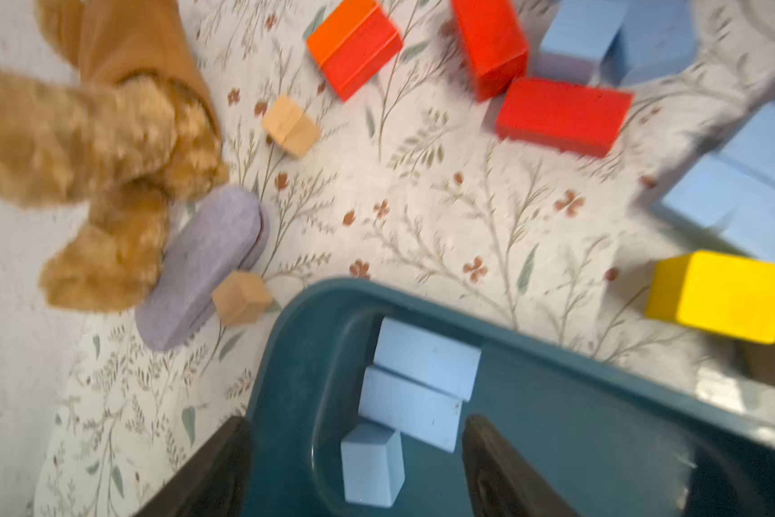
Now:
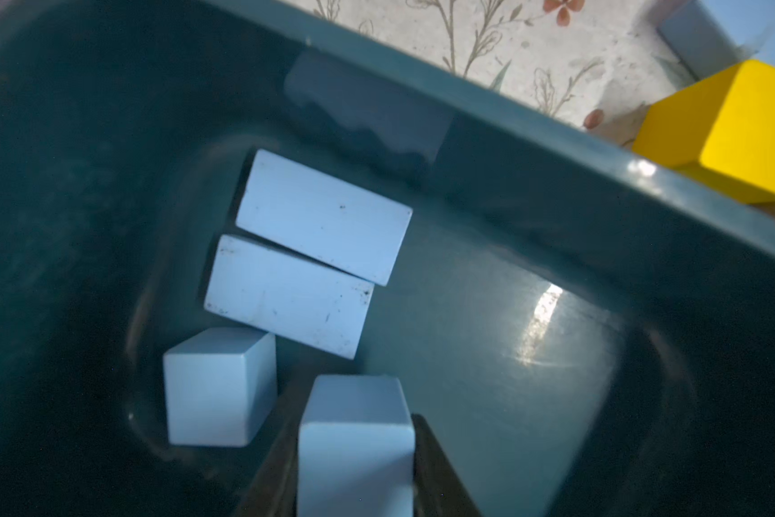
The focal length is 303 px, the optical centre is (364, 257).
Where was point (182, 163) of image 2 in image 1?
[341, 323]
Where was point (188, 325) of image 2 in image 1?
[347, 422]
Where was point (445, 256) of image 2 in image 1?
[512, 377]
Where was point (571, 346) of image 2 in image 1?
[636, 453]
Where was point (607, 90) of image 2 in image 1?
[618, 253]
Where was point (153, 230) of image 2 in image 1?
[326, 362]
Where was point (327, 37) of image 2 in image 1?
[417, 304]
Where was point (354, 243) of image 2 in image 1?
[445, 372]
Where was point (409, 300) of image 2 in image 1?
[490, 409]
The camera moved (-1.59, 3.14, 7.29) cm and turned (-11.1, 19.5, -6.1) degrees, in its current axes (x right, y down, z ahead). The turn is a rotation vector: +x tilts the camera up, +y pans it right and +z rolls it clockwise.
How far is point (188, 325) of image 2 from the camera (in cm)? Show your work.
In image 1: (347, 422)
Lens distortion: small, but non-square pixels can throw off triangulation
Depth by eye ≈ 12.5 cm
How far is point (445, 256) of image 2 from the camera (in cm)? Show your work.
In image 1: (512, 377)
Lens distortion: small
Without the rotation = (512, 377) rotated by (11.1, -19.5, 6.1) degrees = (386, 313)
Shift in x = 386 - 445 = -59 px
Pixels from centre = 386 - 364 = 22 px
Depth = (focal length × move right - pixels from centre × move ahead) / shift = (303 × (-1.59) - 22 × 7.29) / (-59) = (-481.77 - 160.38) / (-59) = -642.15 / (-59) = 10.9 cm
